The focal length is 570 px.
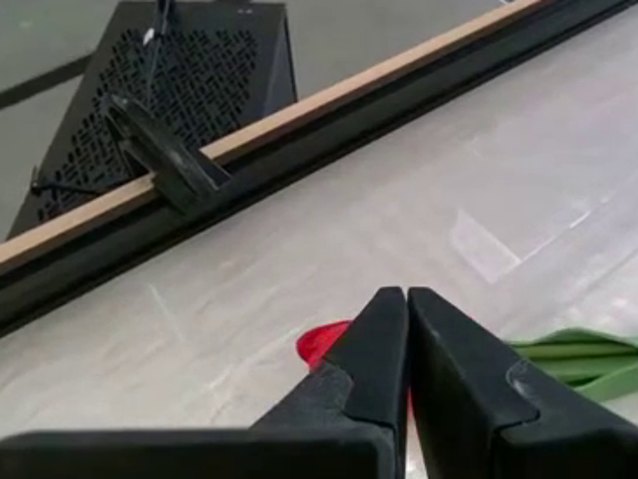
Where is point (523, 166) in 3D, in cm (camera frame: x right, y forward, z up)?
(9.0, 24.3, 3.2)

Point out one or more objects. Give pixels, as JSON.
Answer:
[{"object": "red tulip", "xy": [320, 345]}]

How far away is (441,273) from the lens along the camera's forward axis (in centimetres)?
22.4

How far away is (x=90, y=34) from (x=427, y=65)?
1.609 meters

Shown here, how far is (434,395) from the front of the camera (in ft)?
0.263

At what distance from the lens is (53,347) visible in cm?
22.4

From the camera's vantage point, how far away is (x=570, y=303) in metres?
0.213

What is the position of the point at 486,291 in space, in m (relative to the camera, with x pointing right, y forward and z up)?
(0.066, 0.218, -0.020)

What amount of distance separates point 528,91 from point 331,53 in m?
1.287

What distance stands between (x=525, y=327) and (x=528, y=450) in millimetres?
172

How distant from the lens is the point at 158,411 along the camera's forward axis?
0.684ft

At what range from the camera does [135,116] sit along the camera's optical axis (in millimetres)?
230

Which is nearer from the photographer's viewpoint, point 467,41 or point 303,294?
point 303,294

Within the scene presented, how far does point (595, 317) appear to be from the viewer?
0.209m

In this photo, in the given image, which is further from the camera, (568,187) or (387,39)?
(387,39)

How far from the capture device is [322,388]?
6.8 centimetres

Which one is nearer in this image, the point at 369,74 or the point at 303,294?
the point at 303,294

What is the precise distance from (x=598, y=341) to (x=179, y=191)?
0.549ft
